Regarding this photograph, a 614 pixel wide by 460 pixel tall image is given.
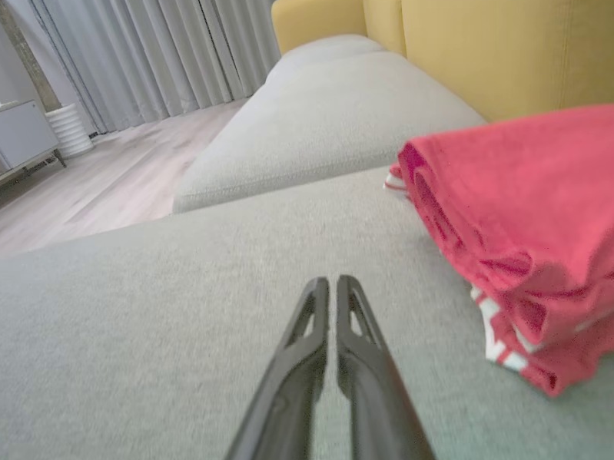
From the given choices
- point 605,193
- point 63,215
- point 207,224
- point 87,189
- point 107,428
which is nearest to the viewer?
point 605,193

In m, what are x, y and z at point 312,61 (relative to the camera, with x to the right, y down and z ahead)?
(0.027, -0.743, 1.729)

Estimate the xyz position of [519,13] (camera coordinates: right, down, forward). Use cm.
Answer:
(30.5, -31.1, 54.0)

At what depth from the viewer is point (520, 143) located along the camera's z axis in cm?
20.6

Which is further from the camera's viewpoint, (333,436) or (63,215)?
(63,215)

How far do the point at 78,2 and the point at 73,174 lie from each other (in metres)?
1.741

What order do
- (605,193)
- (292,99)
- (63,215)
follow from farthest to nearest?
(63,215), (292,99), (605,193)

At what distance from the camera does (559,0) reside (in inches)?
18.26

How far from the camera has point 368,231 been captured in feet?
0.934

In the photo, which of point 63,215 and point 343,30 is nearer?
point 63,215

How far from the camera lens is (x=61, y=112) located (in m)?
2.999

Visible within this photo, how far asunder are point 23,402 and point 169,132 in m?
3.046

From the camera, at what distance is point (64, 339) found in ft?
0.870

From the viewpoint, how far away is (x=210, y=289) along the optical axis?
0.270m

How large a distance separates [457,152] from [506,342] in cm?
10.0

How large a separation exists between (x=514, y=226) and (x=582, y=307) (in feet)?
0.150

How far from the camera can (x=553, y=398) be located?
146mm

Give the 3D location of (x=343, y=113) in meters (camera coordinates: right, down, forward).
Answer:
(0.066, -0.210, 0.699)

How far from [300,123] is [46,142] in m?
2.727

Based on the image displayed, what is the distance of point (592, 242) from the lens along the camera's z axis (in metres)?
0.145

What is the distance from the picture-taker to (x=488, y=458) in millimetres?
134

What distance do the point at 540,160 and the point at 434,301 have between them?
0.305ft
